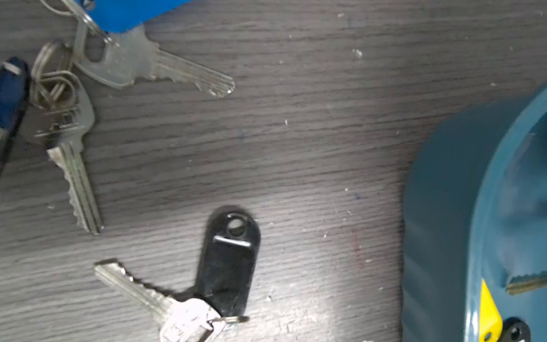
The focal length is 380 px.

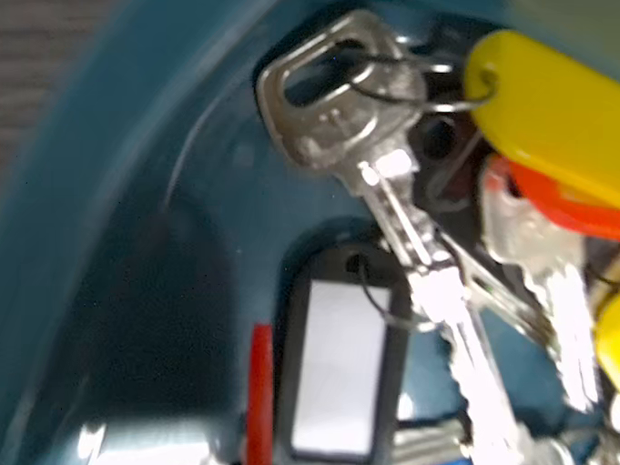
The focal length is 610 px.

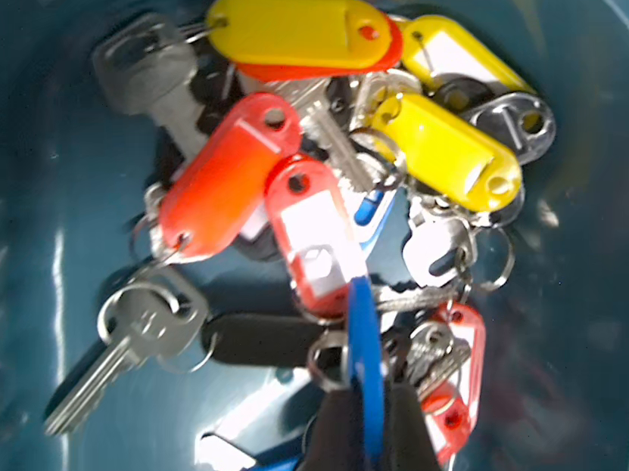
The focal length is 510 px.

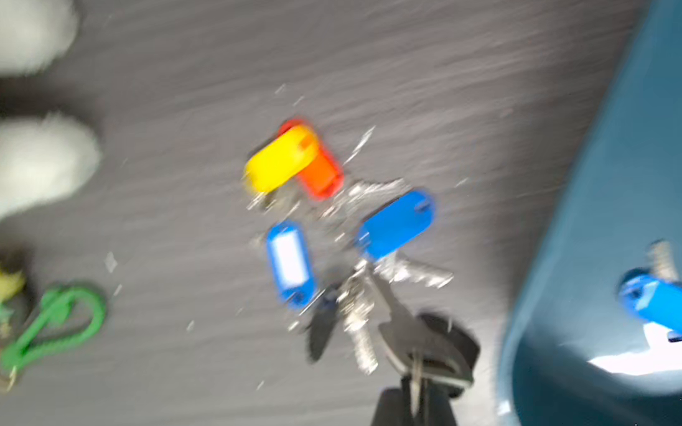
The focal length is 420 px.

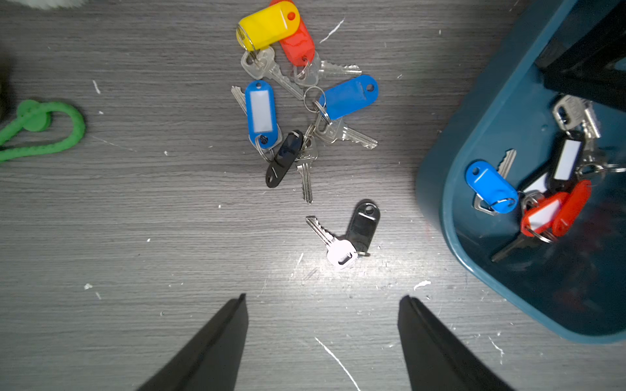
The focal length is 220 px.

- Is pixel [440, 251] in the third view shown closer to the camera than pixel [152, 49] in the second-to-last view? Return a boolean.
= True
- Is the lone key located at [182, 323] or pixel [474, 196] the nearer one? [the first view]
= pixel [474, 196]
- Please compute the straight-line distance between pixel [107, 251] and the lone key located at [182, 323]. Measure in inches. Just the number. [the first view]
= 1.5
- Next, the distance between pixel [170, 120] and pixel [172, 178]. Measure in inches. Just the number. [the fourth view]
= 1.3
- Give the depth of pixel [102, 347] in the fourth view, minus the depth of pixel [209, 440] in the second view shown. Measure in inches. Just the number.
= 8.1
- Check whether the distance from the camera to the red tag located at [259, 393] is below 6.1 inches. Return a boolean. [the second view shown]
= True
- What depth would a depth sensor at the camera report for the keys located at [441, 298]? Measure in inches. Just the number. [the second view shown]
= 4.4
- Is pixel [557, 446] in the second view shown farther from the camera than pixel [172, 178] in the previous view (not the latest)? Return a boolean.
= False
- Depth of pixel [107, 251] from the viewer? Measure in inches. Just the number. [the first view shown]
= 5.9
